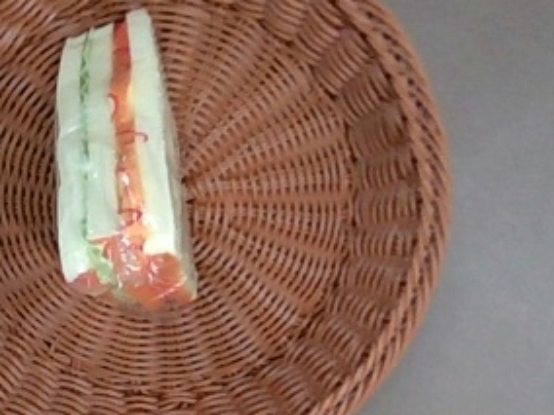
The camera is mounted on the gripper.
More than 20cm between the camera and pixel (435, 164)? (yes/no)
yes

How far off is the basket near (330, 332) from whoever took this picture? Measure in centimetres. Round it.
Maybe 41cm.

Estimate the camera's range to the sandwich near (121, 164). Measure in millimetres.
Approximately 317mm.

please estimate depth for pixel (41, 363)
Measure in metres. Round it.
Estimated at 0.41m.

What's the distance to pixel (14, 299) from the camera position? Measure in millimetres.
The camera is 410mm from pixel (14, 299).

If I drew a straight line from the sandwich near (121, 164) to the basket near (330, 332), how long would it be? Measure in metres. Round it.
Just about 0.16m.

